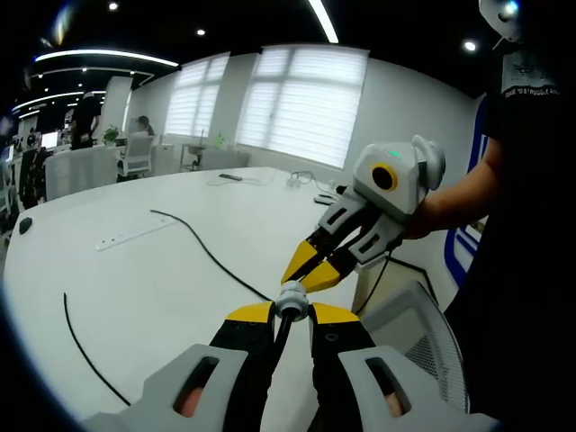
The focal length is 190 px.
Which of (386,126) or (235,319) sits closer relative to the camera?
(235,319)

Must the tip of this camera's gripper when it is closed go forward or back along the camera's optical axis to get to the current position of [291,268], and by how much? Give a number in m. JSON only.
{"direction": "forward", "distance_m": 0.067}

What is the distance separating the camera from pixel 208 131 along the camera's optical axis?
3.11 meters

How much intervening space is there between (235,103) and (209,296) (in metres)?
3.32

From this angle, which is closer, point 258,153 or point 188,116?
point 258,153

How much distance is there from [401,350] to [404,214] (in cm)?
22.3

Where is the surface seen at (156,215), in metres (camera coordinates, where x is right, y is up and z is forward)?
(-0.480, 0.007, 0.556)

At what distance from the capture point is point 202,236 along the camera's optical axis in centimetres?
53.1

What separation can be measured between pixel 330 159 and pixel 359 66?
1485mm

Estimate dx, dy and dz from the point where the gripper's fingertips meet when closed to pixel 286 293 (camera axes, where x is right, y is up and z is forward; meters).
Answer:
(-0.006, 0.008, 0.005)

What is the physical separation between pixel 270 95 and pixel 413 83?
2.12 m

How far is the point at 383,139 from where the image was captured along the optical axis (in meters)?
2.05

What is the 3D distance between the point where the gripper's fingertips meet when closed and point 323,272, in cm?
6.3

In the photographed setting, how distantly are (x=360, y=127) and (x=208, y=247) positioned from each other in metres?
2.34

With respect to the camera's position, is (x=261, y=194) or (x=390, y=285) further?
(x=390, y=285)

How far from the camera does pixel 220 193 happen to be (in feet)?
3.02

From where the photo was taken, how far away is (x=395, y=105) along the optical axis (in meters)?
1.86

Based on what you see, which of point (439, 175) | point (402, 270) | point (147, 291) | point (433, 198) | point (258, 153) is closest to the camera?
point (439, 175)

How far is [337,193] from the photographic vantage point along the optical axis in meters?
1.63

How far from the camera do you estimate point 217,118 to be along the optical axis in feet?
9.73

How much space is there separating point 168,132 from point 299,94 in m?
3.36

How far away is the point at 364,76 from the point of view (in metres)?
1.90

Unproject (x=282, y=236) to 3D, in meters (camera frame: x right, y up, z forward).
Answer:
(-0.031, -0.065, 0.661)

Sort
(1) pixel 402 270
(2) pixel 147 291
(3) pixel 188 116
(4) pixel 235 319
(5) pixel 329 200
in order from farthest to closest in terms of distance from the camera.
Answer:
(3) pixel 188 116 → (1) pixel 402 270 → (5) pixel 329 200 → (2) pixel 147 291 → (4) pixel 235 319

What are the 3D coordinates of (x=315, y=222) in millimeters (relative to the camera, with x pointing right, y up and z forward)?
(110, -23, 856)

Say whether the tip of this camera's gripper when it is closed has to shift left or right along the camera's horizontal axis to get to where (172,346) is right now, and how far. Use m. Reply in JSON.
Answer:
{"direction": "left", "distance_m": 0.189}

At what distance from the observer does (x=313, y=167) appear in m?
2.50
